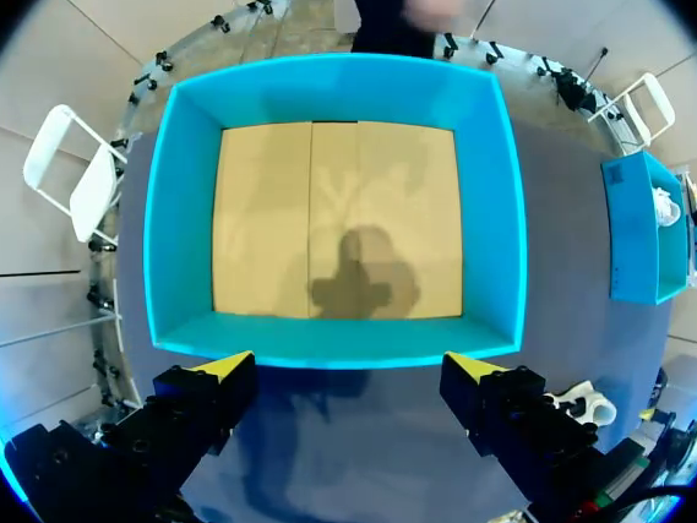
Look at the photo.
(1) Need depth of the spot at (395, 200) from the camera. Measure in centimeters. Number only.
Solution: 33.9
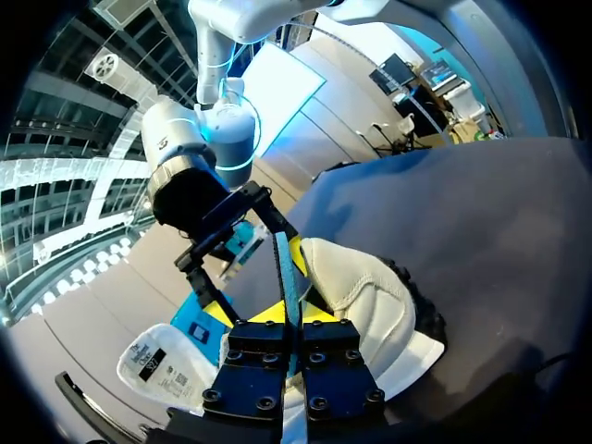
(2) Need depth of the spot at (314, 159) from the camera. Measure in centimeters. Number only.
Solution: 207.3
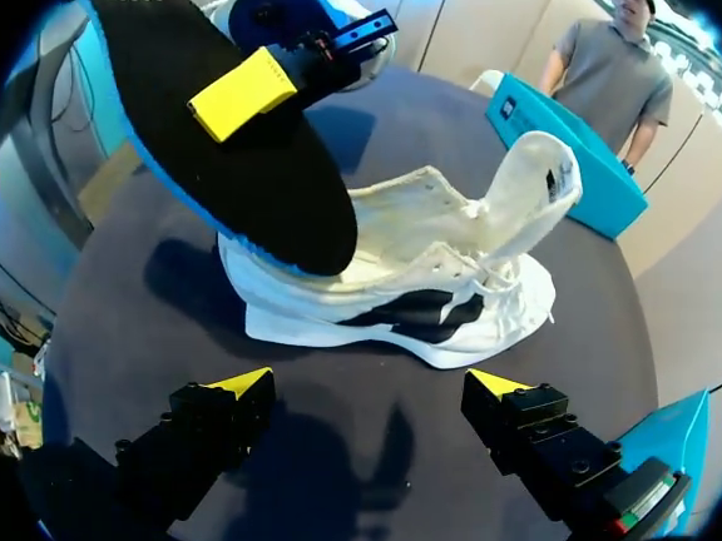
(3) Need depth of the spot at (443, 180) from the camera. Measure in centimeters. Number only.
Solution: 14.7
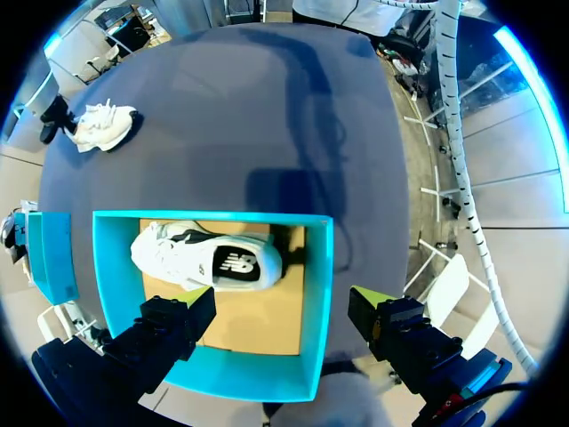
(4) Need depth of the spot at (389, 210) from the camera. Measure in centimeters. Number only.
Solution: 35.2
